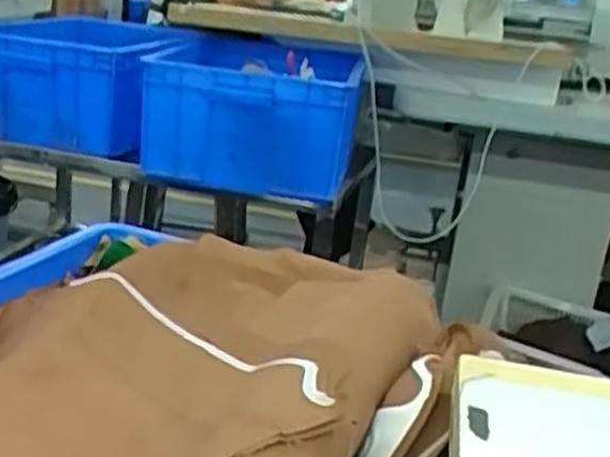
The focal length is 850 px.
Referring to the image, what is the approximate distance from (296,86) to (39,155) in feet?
1.824

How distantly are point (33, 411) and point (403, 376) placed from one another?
0.949 ft

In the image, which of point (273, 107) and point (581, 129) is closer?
point (273, 107)

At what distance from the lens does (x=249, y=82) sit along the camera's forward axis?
1.471 metres

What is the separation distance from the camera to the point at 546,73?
169.4 centimetres

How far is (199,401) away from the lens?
0.637m

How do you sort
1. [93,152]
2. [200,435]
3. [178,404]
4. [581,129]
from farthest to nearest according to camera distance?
[581,129], [93,152], [178,404], [200,435]

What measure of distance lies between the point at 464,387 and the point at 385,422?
10.7 cm

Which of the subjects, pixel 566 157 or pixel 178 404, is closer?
pixel 178 404

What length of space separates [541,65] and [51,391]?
1.294 meters

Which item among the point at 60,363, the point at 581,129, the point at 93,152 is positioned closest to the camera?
the point at 60,363

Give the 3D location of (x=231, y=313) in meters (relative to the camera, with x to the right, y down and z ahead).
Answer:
(-0.067, 0.077, 0.763)

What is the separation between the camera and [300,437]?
0.510m

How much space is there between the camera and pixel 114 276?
806 mm

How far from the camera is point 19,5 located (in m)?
2.462

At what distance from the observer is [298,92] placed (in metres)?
1.429

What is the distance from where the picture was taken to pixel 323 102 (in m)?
1.420

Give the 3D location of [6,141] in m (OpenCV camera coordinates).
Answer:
(-0.594, -0.175, 1.649)

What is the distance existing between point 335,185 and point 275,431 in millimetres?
1005

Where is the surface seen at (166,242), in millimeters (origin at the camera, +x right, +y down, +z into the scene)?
(-149, 16, 904)

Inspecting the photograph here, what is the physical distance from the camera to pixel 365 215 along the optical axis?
2714 millimetres

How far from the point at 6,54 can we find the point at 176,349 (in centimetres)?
107.5

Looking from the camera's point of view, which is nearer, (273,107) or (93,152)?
(273,107)
